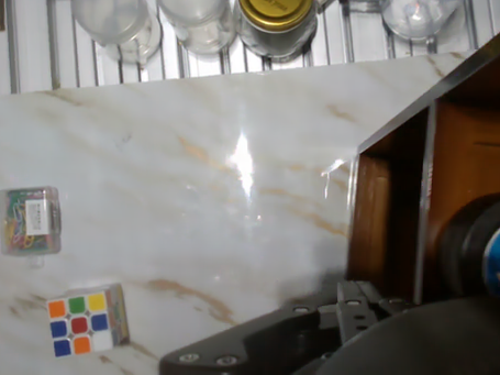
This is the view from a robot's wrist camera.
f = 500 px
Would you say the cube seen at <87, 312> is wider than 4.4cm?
yes
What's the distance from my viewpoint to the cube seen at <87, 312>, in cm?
around 46.7cm
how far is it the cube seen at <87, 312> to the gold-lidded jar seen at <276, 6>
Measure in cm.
around 33.4cm
